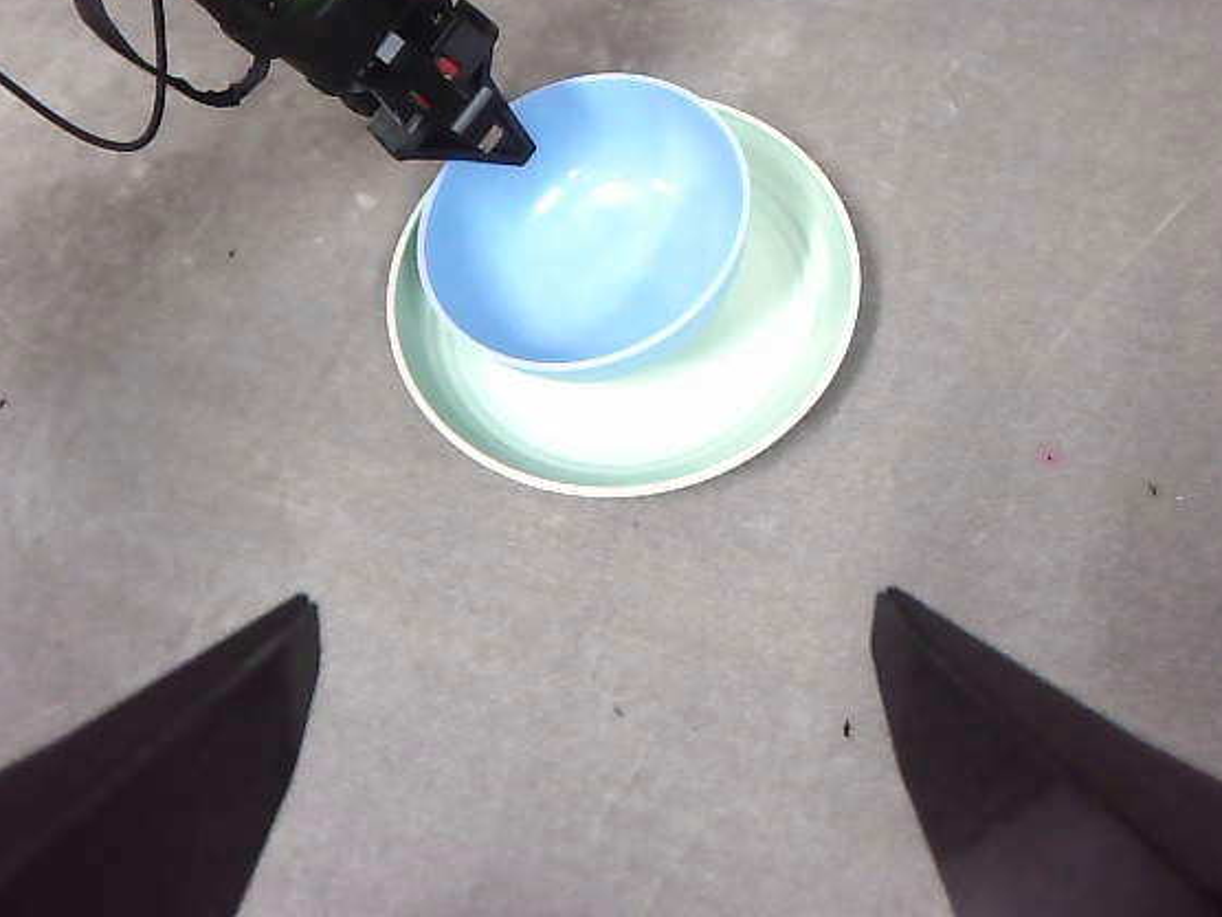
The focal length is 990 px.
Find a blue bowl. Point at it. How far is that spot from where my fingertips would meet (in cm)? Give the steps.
Where the fingertips would meet: at (603, 624), depth ~ 12.3 cm
Blue bowl: at (581, 258), depth ~ 44.6 cm
Ahead = object depth - fingertip depth = 44.6 - 12.3 = 32.3 cm
Right of the fingertips ~ -0.7 cm
Down from the fingertips ~ -8.7 cm
Distance = sqrt(ahead**2 + right**2 + down**2) = sqrt(32.3**2 + (-0.7)**2 + (-8.7)**2) = 33.5 cm
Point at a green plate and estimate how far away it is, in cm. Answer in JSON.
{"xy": [673, 423], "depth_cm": 40.8}
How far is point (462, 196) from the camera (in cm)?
42.6
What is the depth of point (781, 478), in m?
0.397
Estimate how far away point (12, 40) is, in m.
0.562
